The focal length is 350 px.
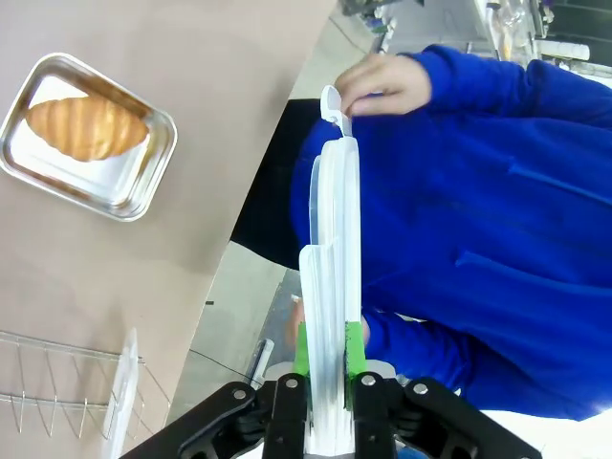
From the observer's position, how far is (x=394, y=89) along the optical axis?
36.2 centimetres

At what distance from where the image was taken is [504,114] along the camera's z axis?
401mm

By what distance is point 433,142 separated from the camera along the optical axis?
41.0 centimetres

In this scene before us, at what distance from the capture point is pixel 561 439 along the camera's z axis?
1.663 metres

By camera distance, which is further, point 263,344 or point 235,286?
point 263,344

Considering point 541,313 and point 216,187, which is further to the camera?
point 216,187

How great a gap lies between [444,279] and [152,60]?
44.6 centimetres

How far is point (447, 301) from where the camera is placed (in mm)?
396

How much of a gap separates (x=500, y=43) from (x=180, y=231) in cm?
168.0

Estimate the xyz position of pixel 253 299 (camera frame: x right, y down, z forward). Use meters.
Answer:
(-0.276, 0.322, 1.795)

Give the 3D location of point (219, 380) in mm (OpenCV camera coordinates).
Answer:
(-472, 771, 1740)

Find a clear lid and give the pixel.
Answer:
(335,240)

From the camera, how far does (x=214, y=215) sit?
484 mm

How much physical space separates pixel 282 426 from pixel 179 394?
5.766 feet

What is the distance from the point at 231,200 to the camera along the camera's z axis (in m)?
0.500

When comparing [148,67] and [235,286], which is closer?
[148,67]

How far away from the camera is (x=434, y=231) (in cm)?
39.6

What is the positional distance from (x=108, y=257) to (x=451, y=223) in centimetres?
41.7
